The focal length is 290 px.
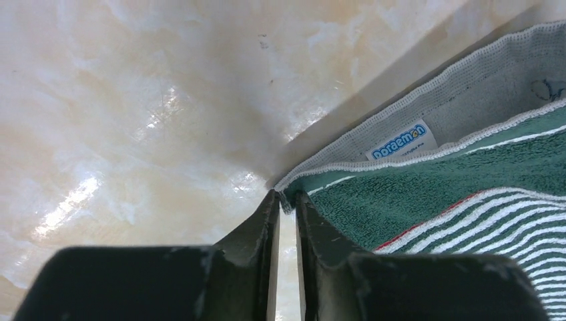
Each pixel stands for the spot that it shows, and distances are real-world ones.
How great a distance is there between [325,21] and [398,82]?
0.049 m

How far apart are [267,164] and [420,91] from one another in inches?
3.43

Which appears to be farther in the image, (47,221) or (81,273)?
(47,221)

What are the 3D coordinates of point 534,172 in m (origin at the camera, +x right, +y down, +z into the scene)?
(0.150, 0.008, 0.173)

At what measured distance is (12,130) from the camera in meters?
0.120

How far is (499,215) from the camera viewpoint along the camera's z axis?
198 mm

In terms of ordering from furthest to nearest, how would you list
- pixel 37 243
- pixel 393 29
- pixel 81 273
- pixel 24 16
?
1. pixel 37 243
2. pixel 393 29
3. pixel 24 16
4. pixel 81 273

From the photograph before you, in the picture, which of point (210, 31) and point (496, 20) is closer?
point (210, 31)

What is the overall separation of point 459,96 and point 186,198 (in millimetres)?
154

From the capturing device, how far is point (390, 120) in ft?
0.494

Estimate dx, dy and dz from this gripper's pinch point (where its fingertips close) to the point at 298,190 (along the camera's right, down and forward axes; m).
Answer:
(0.006, -0.003, 0.007)

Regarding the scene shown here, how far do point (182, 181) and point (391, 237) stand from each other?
0.132 m

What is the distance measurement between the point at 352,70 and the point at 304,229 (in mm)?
81

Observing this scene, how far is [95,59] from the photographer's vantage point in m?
0.113

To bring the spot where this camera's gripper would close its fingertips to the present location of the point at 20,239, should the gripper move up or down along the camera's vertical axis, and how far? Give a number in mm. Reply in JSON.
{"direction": "down", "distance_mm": 21}

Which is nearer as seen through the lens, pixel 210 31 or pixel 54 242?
pixel 210 31

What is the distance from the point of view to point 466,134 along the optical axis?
154mm

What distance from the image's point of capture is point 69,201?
142 mm

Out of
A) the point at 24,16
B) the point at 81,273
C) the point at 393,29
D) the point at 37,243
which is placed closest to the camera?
the point at 81,273

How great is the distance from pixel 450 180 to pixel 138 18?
175 mm

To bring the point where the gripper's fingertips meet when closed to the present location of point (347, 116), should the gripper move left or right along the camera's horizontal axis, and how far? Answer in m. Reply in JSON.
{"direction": "right", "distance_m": 0.031}

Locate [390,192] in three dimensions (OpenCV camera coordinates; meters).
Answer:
(0.059, 0.019, 0.164)

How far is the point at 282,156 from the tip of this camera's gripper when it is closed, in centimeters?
2.2

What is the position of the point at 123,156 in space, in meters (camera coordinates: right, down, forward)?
(-0.078, -0.002, 0.136)

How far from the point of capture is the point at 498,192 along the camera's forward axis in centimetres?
18.1

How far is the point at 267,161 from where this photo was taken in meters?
0.153

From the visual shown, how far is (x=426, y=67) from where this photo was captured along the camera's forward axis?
143mm
